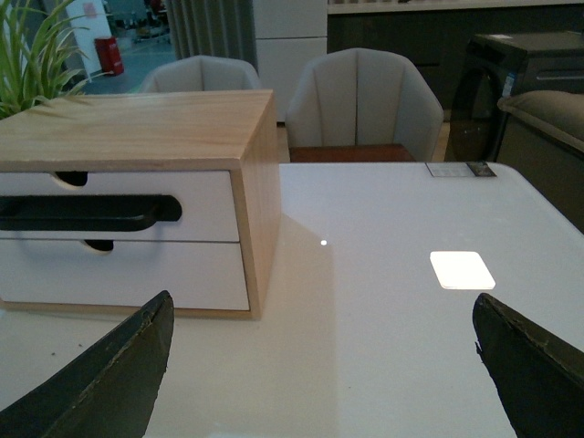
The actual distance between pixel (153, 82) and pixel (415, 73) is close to eighty-two centimetres.
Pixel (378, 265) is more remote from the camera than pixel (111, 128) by twelve centimetres.
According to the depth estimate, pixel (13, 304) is forty-seven centimetres from the camera.
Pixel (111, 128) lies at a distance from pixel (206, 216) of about seventeen centimetres.
